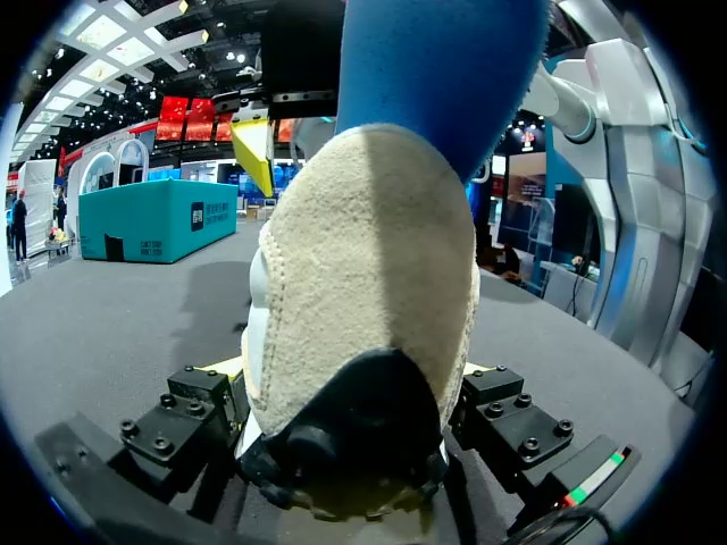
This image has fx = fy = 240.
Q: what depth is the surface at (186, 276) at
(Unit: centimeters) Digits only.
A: 27.2
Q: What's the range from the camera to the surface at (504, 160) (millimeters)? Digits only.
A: 3535
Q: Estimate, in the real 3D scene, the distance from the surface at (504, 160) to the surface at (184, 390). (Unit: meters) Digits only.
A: 4.973
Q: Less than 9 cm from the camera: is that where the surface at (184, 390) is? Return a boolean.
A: true
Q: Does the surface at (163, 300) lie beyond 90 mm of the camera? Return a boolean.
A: true
